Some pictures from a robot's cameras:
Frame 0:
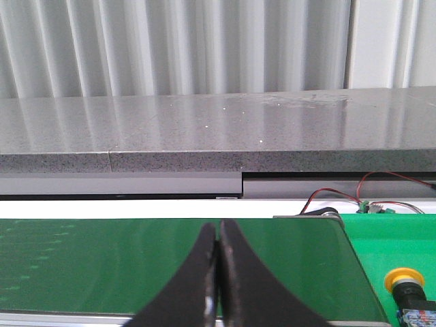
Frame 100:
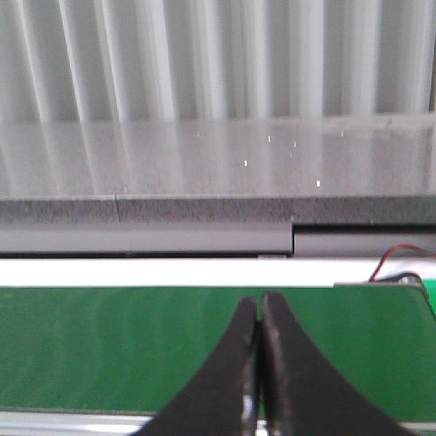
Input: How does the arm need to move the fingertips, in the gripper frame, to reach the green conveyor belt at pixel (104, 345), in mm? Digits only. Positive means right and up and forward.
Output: (-117, -142, +178)
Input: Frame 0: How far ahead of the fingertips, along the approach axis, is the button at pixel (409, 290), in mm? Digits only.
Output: 167
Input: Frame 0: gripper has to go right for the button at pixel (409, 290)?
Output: yes
